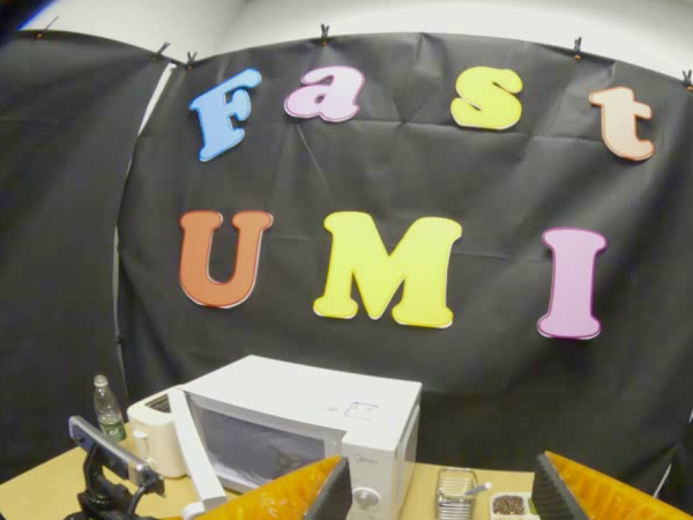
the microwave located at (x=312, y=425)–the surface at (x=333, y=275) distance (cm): 52.1
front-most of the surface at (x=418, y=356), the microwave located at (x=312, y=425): microwave located at (x=312, y=425)
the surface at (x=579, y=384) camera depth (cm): 73.2
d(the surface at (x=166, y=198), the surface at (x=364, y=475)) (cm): 112.3
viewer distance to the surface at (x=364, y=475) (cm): 44.1
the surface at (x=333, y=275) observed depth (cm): 96.9
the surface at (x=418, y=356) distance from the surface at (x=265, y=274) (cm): 48.8
